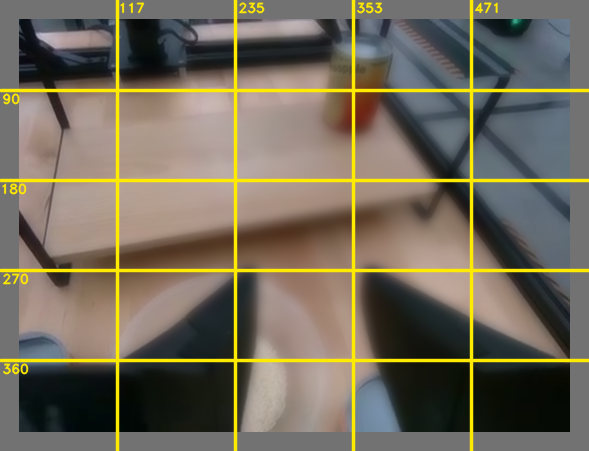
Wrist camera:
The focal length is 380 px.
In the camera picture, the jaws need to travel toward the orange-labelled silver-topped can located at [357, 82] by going up.
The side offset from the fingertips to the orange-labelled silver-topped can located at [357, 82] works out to 73 millimetres right.
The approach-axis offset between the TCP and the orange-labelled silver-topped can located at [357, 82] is 349 millimetres.
